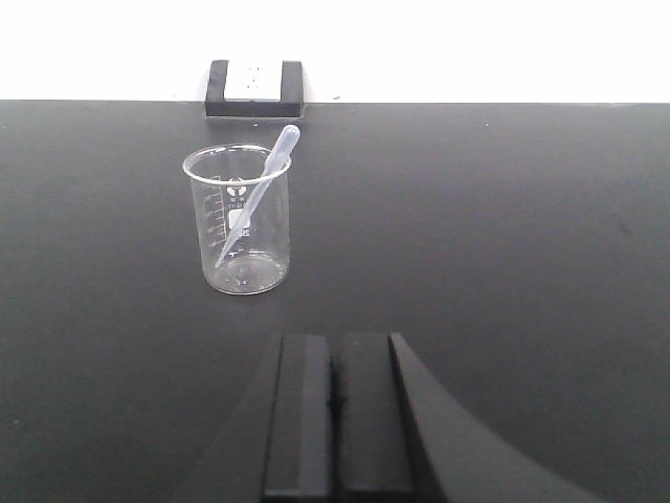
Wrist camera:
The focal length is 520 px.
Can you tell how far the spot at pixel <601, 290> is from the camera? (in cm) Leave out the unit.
39.0

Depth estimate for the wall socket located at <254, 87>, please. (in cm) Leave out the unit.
79.4

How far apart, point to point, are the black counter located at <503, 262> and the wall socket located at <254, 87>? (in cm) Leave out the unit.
51.6

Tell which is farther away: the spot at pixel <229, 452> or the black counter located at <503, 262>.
black counter located at <503, 262>

